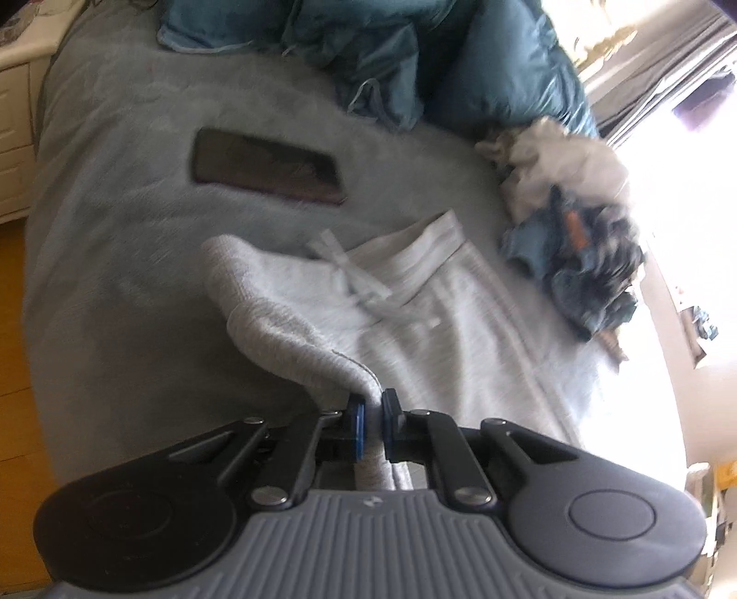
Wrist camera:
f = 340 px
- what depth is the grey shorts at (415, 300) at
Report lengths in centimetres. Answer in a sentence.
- It's roughly 36.4 cm from the lens.
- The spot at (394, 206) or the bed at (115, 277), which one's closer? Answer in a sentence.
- The nearer one is the bed at (115, 277).
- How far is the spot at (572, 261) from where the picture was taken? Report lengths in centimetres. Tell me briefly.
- Approximately 56.4 cm.
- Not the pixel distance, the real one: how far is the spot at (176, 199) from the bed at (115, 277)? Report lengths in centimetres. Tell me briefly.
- roughly 8.8 cm
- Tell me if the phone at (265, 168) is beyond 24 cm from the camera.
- Yep.
